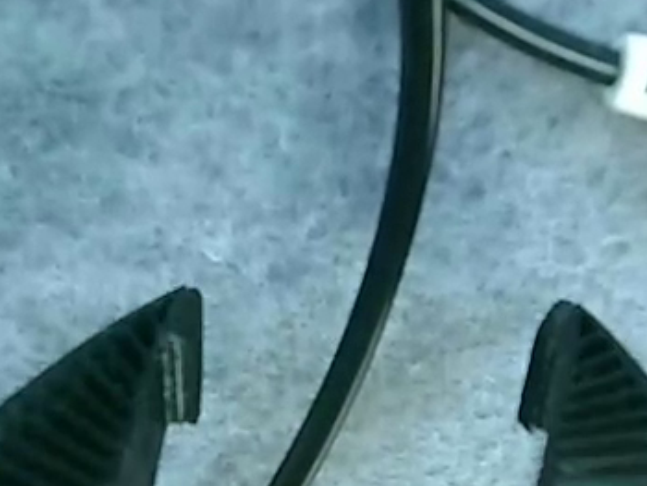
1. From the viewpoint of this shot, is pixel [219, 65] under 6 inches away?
Yes.
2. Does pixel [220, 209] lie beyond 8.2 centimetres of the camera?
Yes.
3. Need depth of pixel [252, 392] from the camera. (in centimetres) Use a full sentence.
Pixel [252, 392] lies at roughly 15.1 centimetres from the camera.
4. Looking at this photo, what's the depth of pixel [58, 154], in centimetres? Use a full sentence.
Seen from the camera, pixel [58, 154] lies at a depth of 11.8 centimetres.
